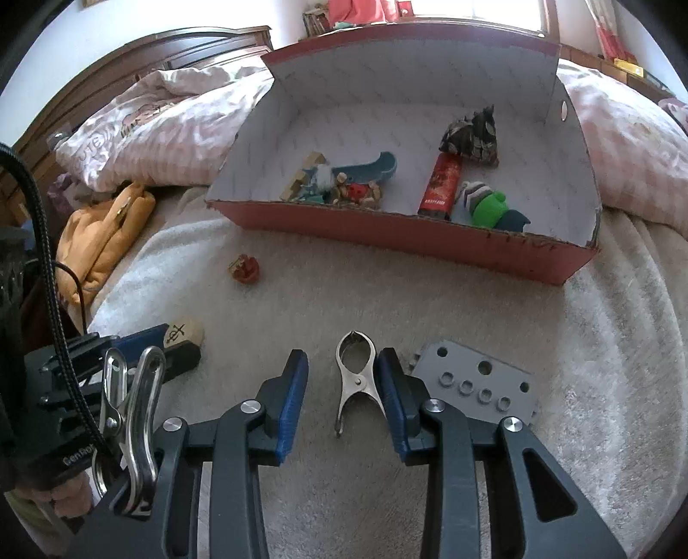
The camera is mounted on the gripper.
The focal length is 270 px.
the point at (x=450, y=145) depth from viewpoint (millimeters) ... 157
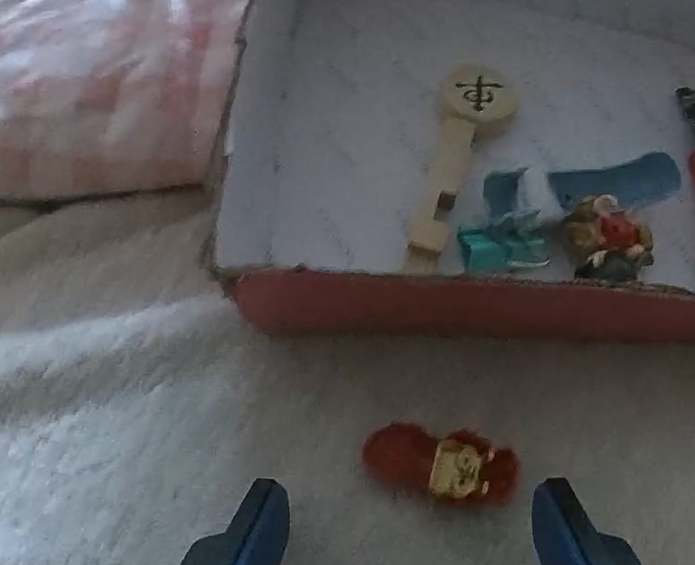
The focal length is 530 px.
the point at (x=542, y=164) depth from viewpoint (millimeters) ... 187
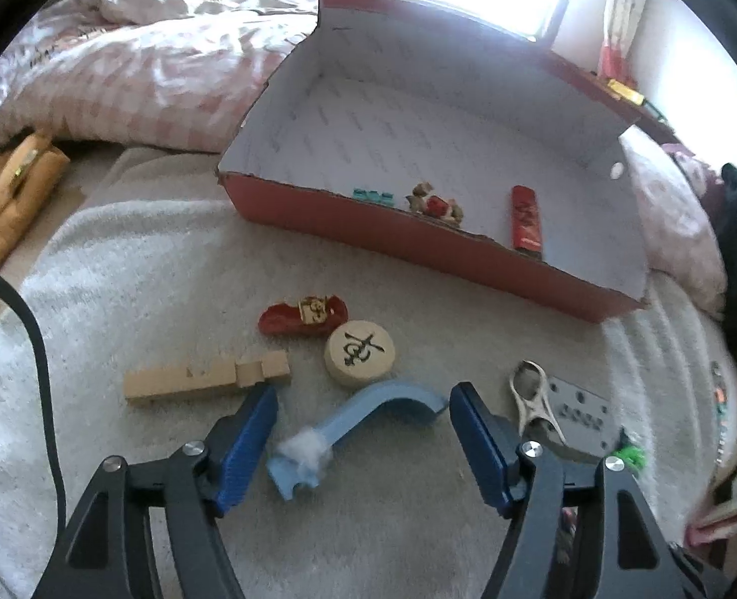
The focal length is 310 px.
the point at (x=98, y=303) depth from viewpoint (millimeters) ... 126
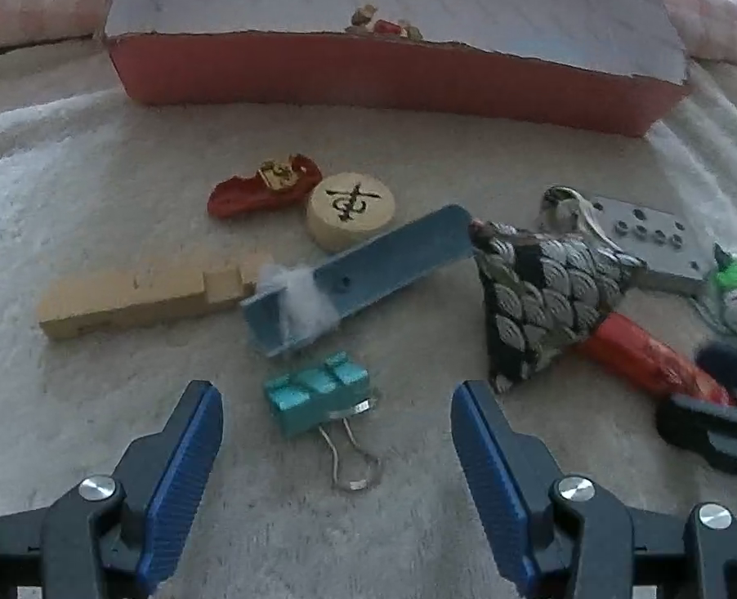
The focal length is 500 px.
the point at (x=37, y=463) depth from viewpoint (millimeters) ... 114
